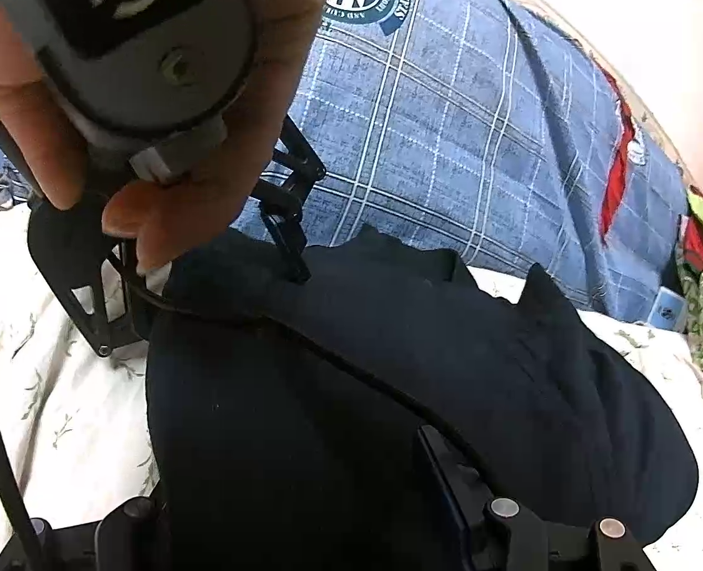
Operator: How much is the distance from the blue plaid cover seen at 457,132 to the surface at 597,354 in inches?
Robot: Approx. 11.8 inches
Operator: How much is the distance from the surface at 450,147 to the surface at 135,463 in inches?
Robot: Approx. 17.0 inches
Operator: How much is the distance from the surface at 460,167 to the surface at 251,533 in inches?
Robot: Approx. 16.8 inches
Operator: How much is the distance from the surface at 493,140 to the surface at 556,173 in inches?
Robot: Approx. 4.7 inches
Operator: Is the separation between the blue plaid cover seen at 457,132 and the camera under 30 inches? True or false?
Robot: True
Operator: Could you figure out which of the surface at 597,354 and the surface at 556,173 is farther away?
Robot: The surface at 556,173
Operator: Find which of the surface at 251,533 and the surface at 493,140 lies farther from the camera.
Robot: The surface at 493,140
